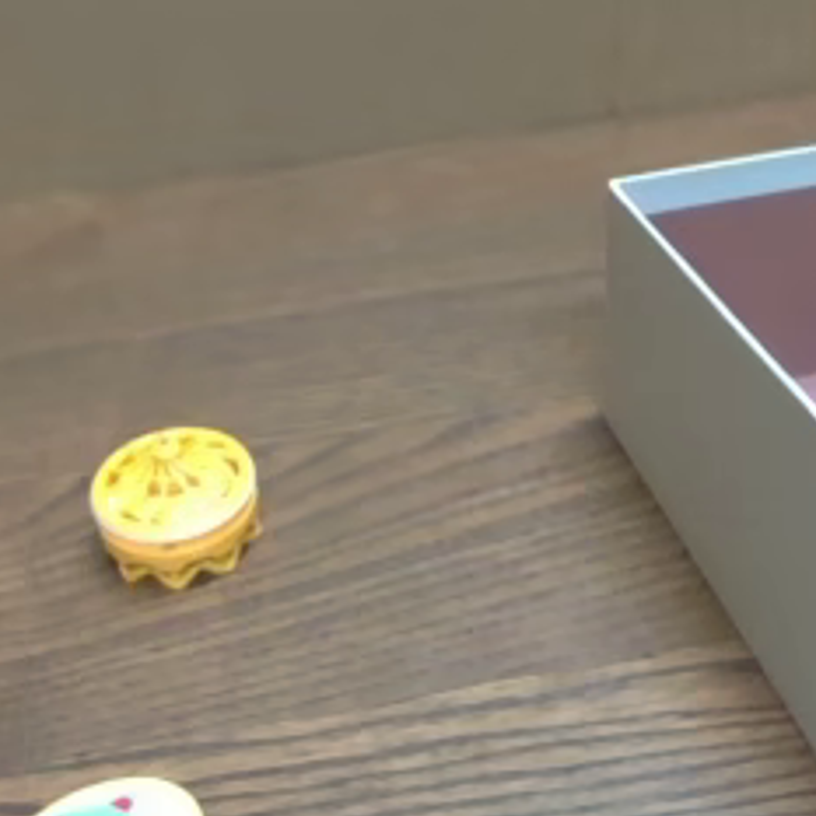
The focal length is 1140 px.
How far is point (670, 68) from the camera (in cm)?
62.3
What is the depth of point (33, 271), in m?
0.529
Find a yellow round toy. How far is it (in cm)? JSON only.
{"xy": [176, 485], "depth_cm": 34.8}
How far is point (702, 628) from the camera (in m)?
0.313
